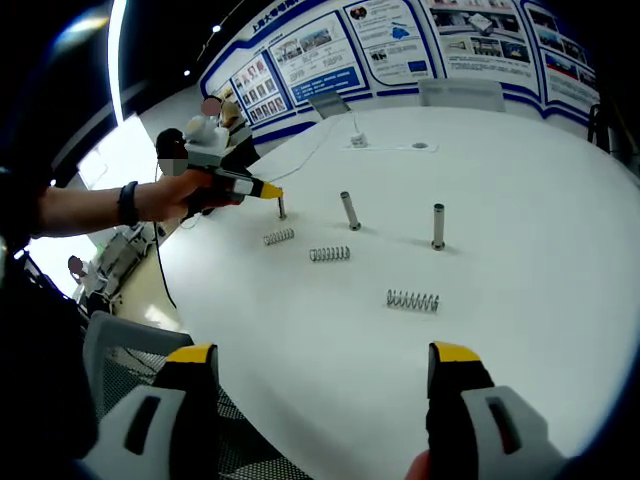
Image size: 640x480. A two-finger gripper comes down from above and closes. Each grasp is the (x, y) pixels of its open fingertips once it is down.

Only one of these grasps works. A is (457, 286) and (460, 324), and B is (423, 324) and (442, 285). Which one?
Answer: B

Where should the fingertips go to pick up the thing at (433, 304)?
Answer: [[418, 315], [429, 287]]

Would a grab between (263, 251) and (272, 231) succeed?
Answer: Yes

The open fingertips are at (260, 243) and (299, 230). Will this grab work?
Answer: Yes

